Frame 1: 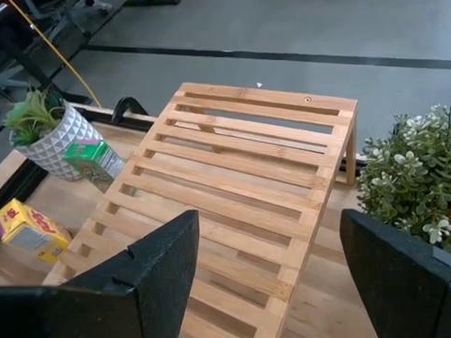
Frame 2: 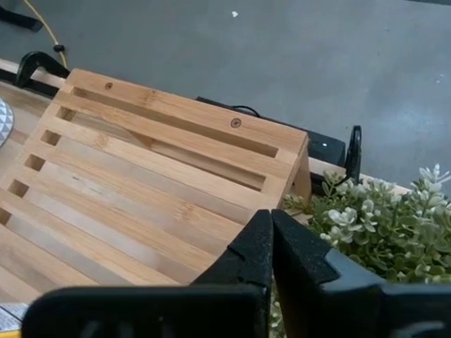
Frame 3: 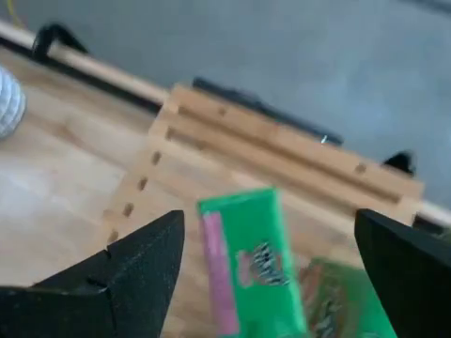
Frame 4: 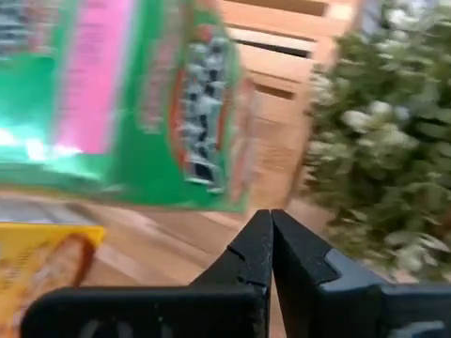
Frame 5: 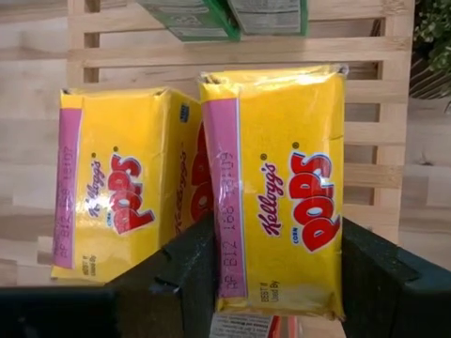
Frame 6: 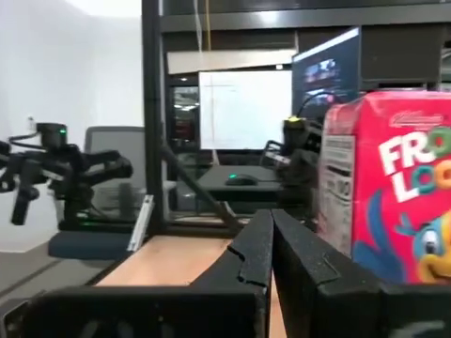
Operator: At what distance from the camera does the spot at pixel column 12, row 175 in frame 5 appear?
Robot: 495 mm
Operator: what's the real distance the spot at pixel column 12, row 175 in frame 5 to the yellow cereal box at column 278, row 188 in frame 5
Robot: 545 mm
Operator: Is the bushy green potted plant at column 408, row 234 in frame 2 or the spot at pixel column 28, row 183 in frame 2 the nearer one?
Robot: The bushy green potted plant at column 408, row 234 in frame 2
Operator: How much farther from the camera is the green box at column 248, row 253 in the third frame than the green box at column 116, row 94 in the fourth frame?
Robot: 61 mm
